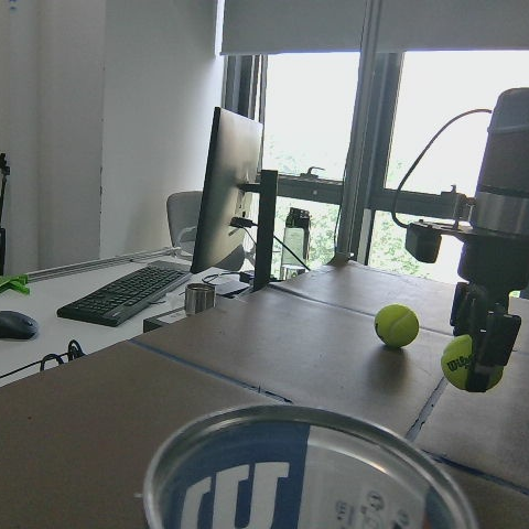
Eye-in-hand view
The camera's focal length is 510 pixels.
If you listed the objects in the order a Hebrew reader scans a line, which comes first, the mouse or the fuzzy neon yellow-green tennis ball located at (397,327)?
the fuzzy neon yellow-green tennis ball
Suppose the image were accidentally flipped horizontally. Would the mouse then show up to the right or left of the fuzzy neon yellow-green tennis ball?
right
